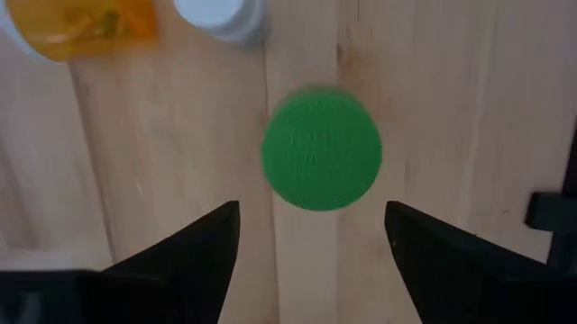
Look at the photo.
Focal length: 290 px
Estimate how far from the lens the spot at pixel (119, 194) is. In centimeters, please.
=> 23.0 cm
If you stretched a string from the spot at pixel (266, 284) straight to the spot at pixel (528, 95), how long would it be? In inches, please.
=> 9.5 in
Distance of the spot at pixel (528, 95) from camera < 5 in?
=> no
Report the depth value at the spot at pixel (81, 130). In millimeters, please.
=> 218 mm
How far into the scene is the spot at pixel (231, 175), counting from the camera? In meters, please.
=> 0.222 m
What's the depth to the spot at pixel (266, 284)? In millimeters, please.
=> 244 mm
